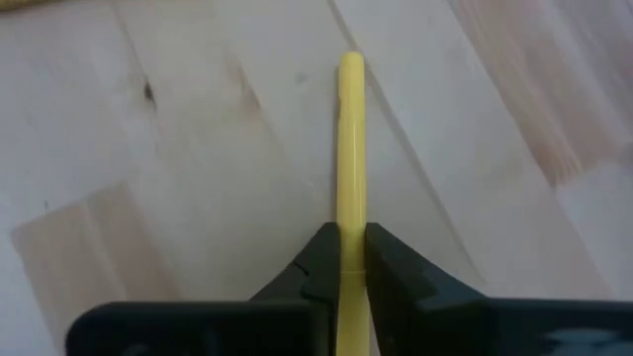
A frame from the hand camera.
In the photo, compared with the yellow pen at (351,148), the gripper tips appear lower.
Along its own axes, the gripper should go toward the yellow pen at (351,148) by 0.1 centimeters to the right and 2.8 centimeters up.
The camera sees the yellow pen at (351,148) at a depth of 10.7 centimeters.
